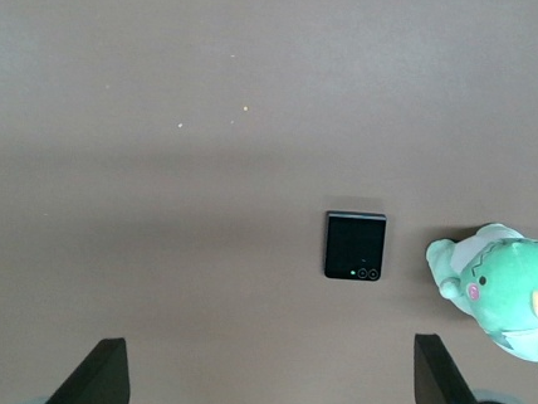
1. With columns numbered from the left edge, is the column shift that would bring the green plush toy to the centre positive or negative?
negative
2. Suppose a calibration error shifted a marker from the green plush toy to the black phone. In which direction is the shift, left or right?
left
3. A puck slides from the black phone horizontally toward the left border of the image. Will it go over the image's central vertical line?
yes
